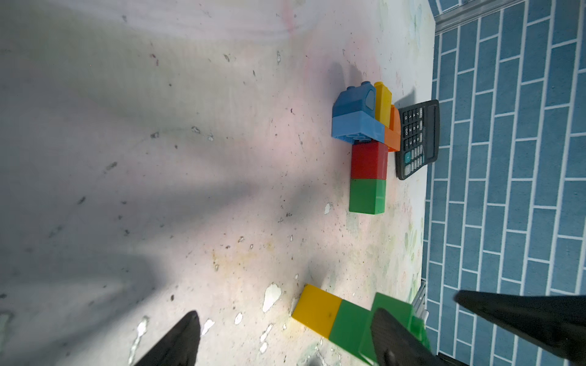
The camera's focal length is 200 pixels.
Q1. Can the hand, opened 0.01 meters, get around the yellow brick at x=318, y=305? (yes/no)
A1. no

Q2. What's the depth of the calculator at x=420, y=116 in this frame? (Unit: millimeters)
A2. about 387 millimeters

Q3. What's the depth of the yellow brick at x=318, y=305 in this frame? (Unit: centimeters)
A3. about 17.8 centimeters

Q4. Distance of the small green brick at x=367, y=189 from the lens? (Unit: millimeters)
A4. about 237 millimeters

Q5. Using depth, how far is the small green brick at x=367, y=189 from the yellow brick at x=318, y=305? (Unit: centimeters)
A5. about 13.0 centimeters

